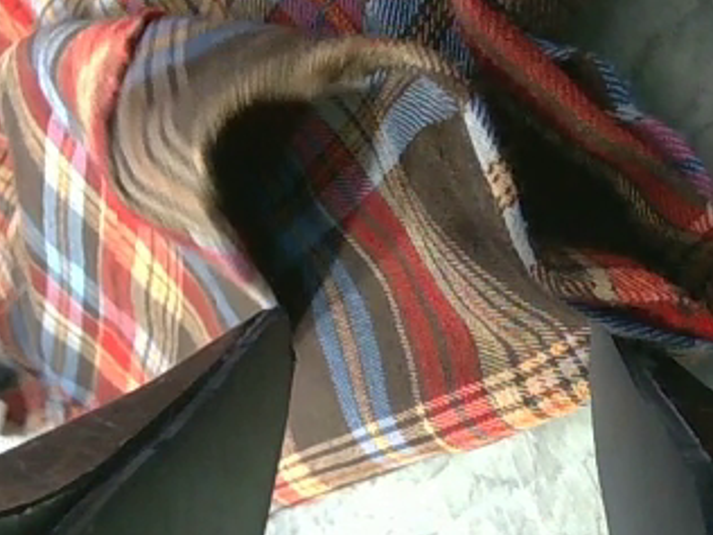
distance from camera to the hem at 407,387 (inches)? Measured from the camera, the hem at 407,387 is 7.5 inches away.
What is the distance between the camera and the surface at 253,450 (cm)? Measured from the camera, the surface at 253,450 is 12.8 centimetres away.
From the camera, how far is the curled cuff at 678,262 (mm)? Looking through the camera, the curled cuff at 678,262 is about 115 millimetres away.
